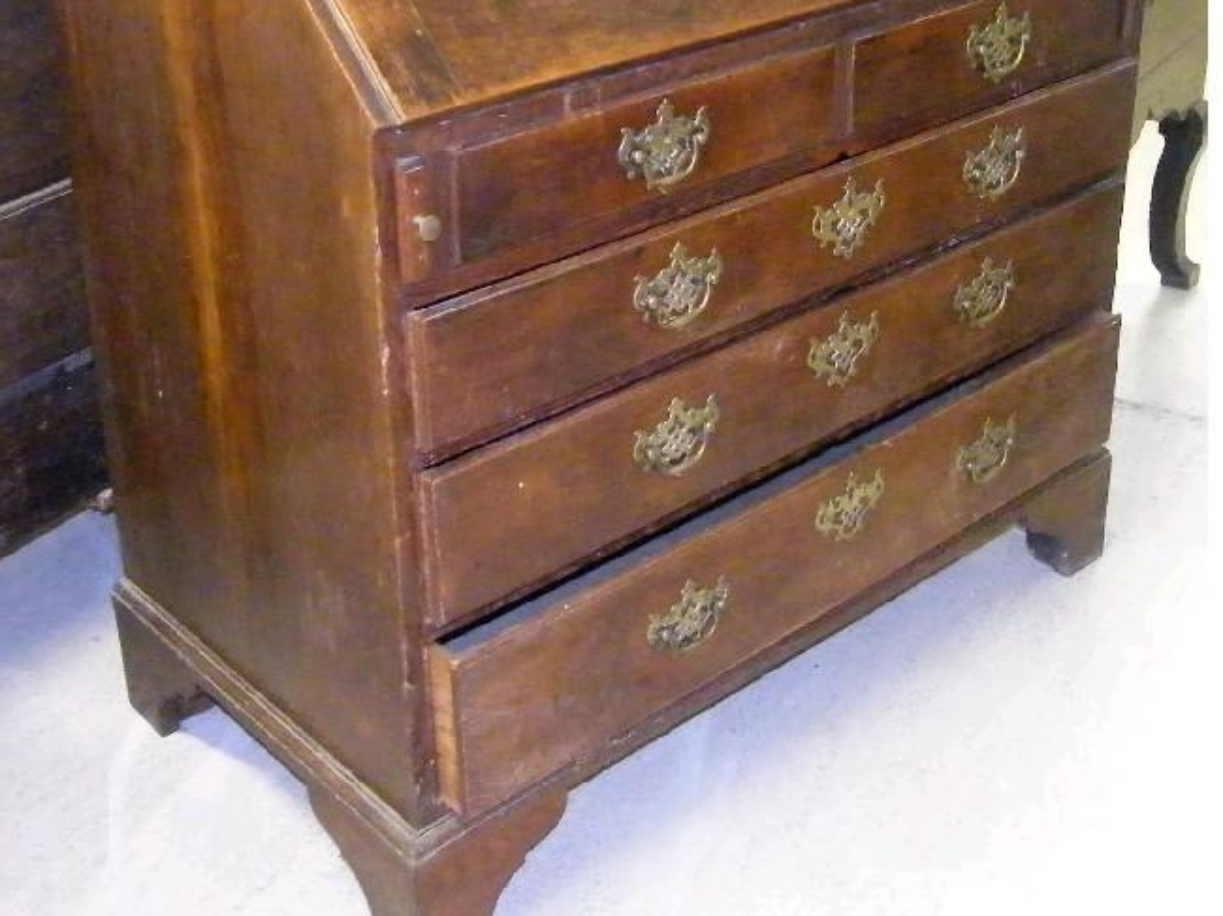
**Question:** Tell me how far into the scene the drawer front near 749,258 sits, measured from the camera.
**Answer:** The camera is 266.6 cm from the drawer front near 749,258.

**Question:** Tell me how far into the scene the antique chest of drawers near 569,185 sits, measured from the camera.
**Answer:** The camera is 247.1 cm from the antique chest of drawers near 569,185.

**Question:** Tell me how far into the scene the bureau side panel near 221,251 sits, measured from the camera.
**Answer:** The camera is 260.3 cm from the bureau side panel near 221,251.

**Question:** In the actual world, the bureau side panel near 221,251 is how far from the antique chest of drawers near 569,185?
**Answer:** Roughly 35.7 cm.

